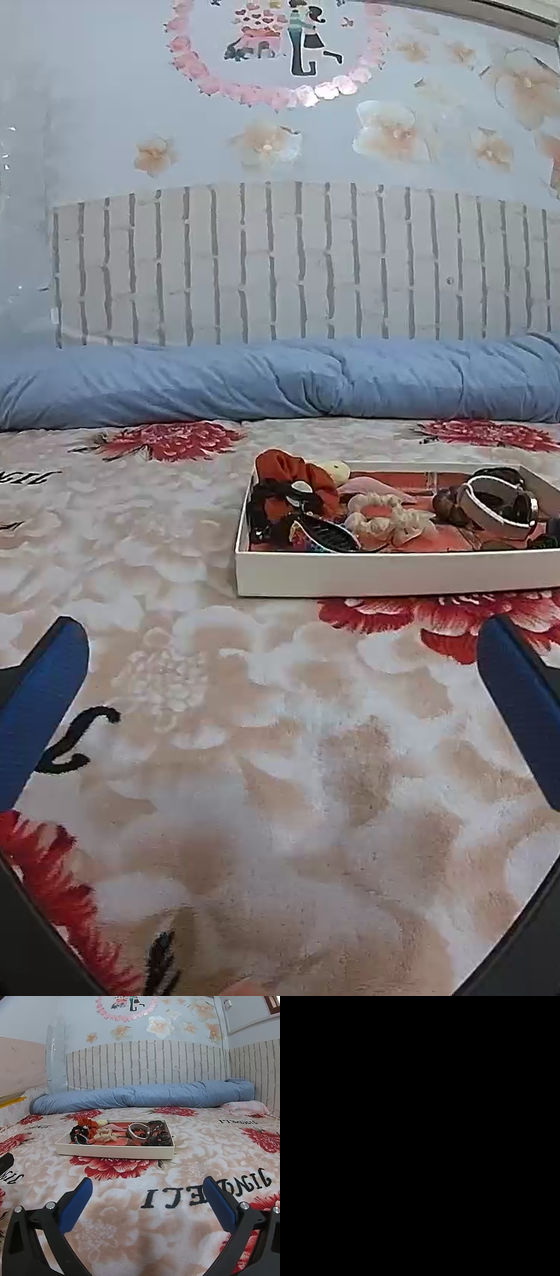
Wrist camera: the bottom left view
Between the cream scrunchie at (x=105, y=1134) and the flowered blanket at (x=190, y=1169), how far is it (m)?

0.263 m

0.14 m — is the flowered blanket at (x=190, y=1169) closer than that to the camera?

No

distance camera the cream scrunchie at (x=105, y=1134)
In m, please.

0.402 m

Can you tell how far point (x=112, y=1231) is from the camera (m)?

0.145 m

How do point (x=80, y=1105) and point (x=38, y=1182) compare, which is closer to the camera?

Point (x=38, y=1182)

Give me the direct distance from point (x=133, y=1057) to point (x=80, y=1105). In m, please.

0.722 m

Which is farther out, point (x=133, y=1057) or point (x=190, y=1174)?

Point (x=133, y=1057)

